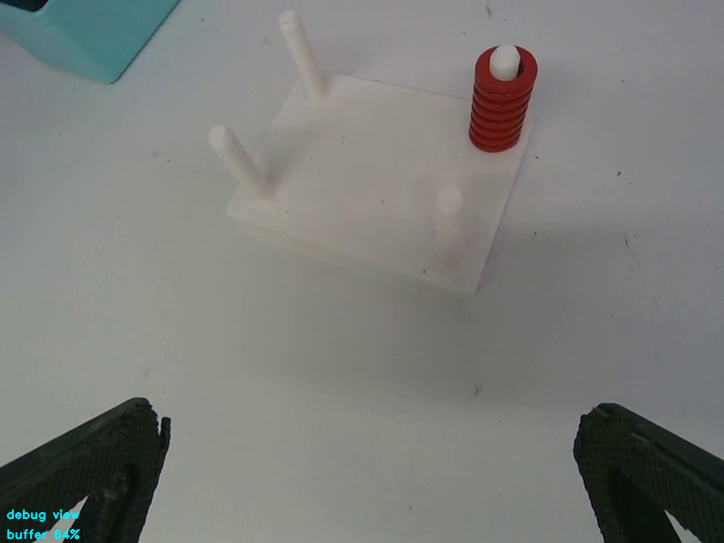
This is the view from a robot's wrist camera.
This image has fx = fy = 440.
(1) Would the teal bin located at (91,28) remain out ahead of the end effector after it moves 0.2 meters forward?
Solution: Yes
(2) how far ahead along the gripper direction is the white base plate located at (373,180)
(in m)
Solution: 0.203 meters
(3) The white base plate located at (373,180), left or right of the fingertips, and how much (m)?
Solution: Right by 0.006 meters
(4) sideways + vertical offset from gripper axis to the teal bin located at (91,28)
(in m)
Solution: Left by 0.204 meters / up by 0.091 meters
